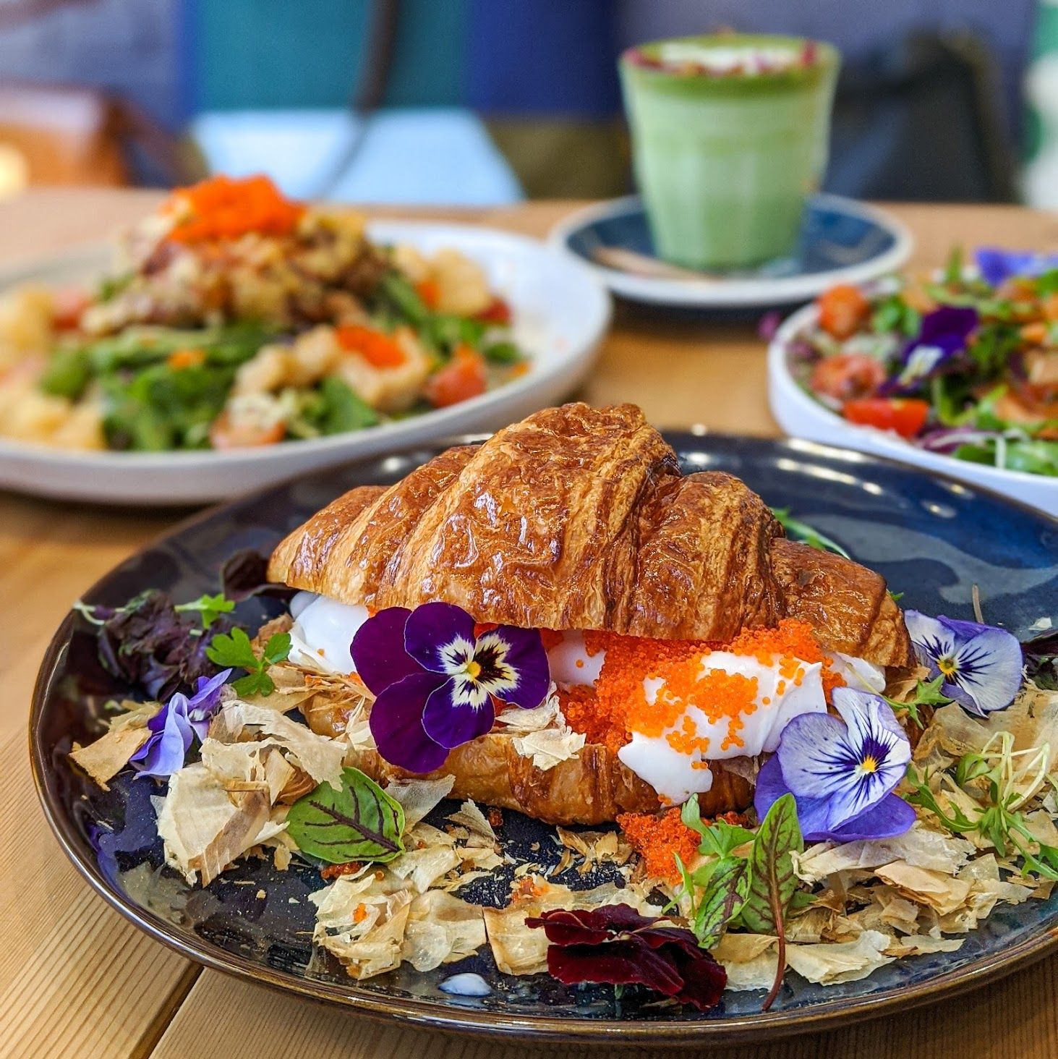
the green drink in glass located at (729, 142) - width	8.3 centimetres
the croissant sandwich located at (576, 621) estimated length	14.8 centimetres
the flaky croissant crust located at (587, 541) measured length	13.7 centimetres
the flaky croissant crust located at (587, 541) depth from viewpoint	40.1 centimetres
